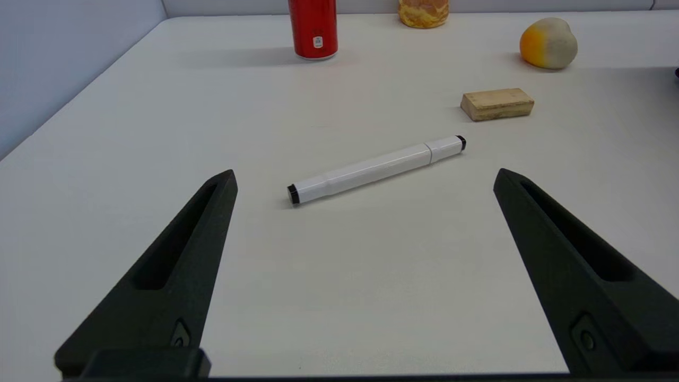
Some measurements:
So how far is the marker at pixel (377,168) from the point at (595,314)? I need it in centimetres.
20.2 cm
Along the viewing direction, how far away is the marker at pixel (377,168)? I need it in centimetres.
26.7 cm
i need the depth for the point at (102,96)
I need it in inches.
15.3 in
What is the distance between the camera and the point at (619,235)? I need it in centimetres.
22.6 cm
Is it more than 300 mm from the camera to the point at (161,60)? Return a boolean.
true
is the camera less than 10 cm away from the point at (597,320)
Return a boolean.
true
